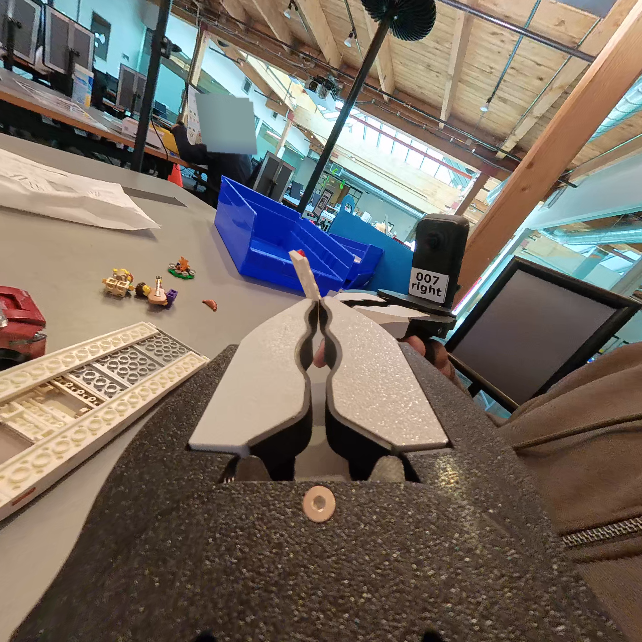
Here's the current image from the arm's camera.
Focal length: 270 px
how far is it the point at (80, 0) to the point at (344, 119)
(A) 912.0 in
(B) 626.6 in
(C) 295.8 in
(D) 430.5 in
(C)
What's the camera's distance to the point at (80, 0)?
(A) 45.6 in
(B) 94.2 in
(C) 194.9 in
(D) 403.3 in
(C)
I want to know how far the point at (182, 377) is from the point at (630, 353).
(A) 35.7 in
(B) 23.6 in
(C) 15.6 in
(C)
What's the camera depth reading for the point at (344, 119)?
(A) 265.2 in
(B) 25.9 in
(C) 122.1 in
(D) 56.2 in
(D)
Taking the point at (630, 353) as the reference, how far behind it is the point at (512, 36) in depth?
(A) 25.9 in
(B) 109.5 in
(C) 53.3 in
(B)
